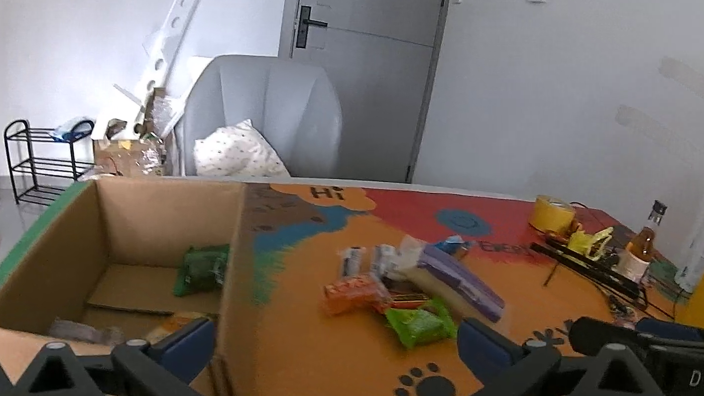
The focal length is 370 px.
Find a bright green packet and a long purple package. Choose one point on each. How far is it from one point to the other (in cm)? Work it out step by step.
Bright green packet: pixel (421, 326), depth ≈ 31.8 cm
Long purple package: pixel (461, 281), depth ≈ 34.6 cm
Offset across the image ≈ 5.8 cm
Depth offset = 34.6 - 31.8 = 2.8 cm
Distance = sqrt(offset across the image^2 + depth offset^2) = sqrt(5.8^2 + 2.8^2) = 6.4 cm
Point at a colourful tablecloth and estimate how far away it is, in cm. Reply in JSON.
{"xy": [341, 378], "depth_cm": 28.6}
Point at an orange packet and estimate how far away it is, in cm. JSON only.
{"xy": [349, 296], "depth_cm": 34.3}
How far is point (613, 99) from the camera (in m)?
0.788
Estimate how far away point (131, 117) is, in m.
1.612
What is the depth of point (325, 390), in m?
0.272
